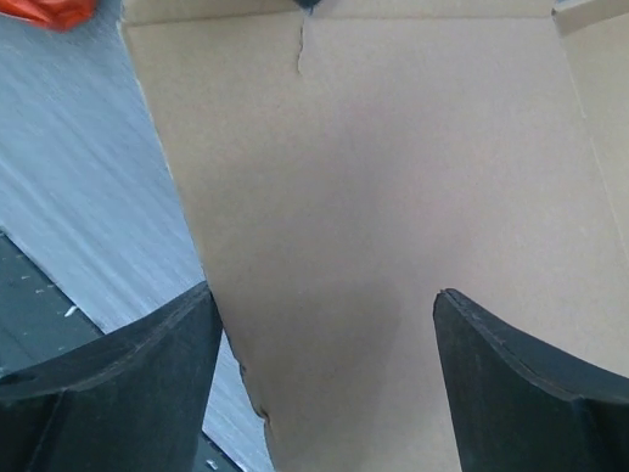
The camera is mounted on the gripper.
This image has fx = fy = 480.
### For this image, is pixel column 453, row 180 less than 9 cm away from the camera? Yes or no?
no

### 30 cm: is pixel column 503, row 248 farther than that from the camera? Yes or no?
no

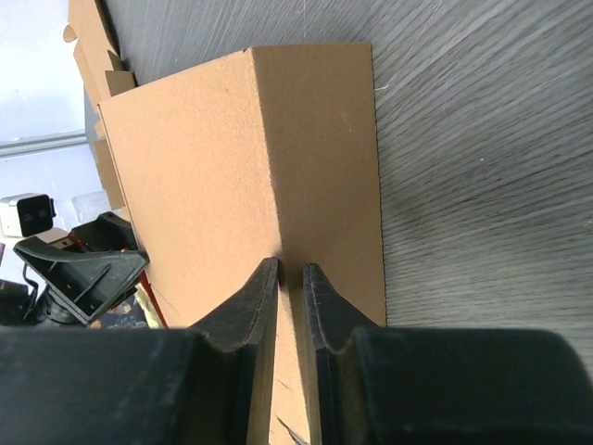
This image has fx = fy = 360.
### For this image, is pixel column 495, row 162 less than 25 cm away from the camera? Yes or no?
yes

### 50 cm: is pixel column 154, row 108 farther than that from the camera? Yes or no?
no

